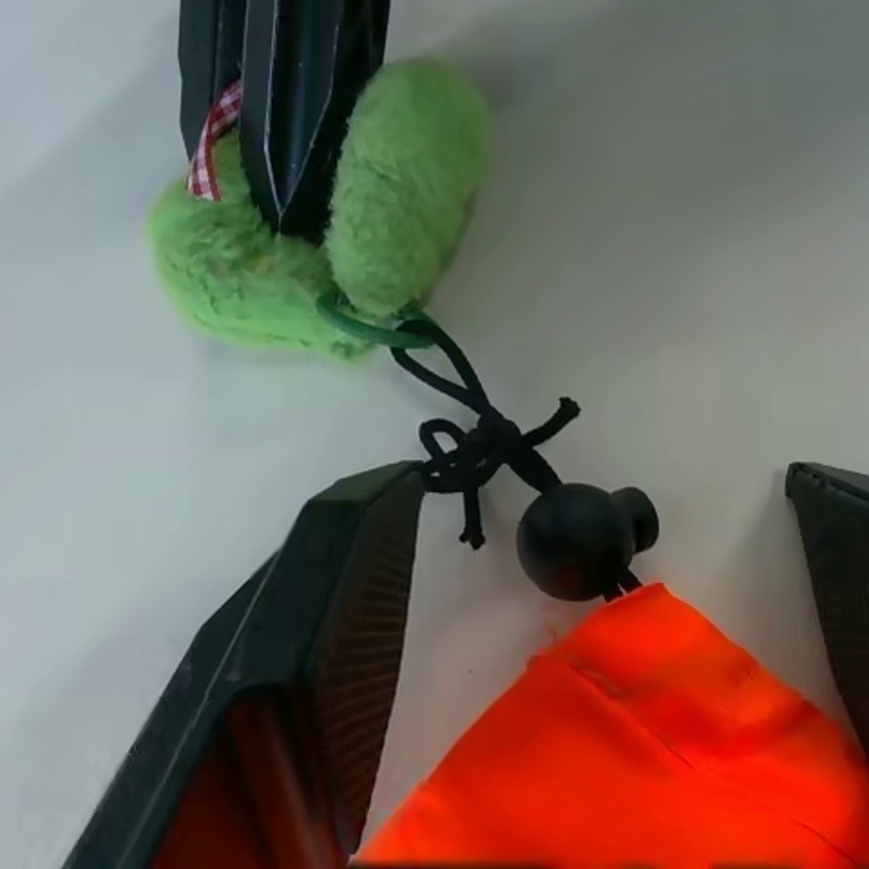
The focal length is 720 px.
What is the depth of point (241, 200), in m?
0.136
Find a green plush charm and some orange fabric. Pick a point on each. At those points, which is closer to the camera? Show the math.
Green plush charm: at (247, 285), depth ≈ 13.5 cm
Orange fabric: at (645, 743), depth ≈ 9.0 cm
Comparison: 9.0 < 13.5
Closer to the camera: orange fabric
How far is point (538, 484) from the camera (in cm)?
12.0
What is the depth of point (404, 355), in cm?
14.0
